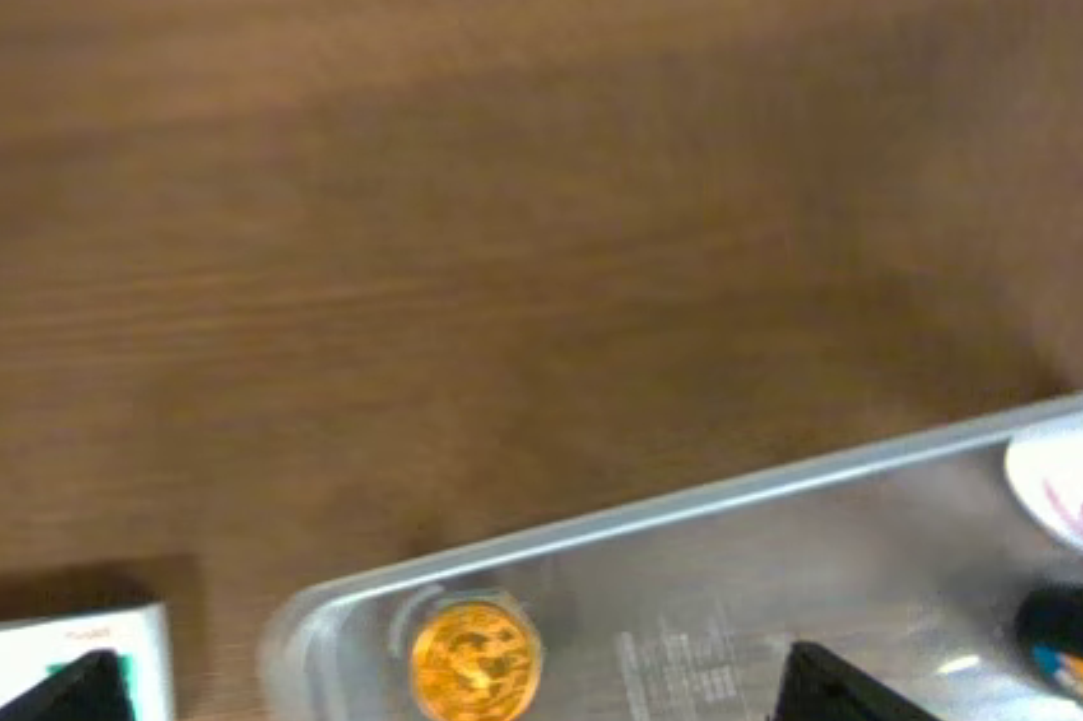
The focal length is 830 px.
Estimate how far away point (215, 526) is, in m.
0.327
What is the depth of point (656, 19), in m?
0.342
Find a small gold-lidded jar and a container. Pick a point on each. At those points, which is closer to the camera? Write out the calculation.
Small gold-lidded jar: pixel (477, 650), depth ≈ 26.5 cm
Container: pixel (870, 551), depth ≈ 31.4 cm
Compare the depths: 26.5 < 31.4
Closer: small gold-lidded jar
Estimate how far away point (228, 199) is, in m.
0.342
